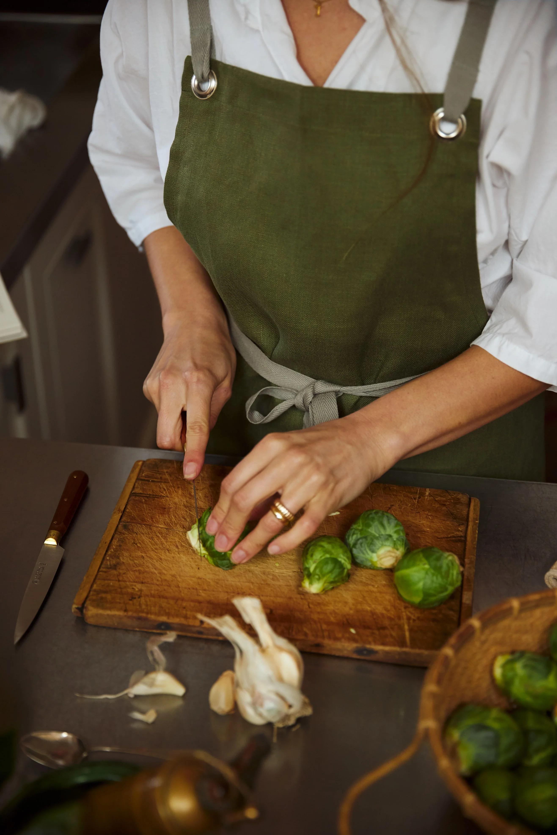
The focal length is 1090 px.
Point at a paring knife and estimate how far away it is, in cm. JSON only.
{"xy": [50, 552], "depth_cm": 97.4}
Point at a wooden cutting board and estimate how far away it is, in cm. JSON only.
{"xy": [314, 622], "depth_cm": 90.0}
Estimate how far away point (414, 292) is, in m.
0.985
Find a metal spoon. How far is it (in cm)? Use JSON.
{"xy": [73, 749], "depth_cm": 81.5}
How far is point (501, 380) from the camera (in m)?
0.982
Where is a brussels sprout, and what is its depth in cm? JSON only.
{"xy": [483, 738], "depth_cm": 74.6}
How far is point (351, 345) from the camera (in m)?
1.031
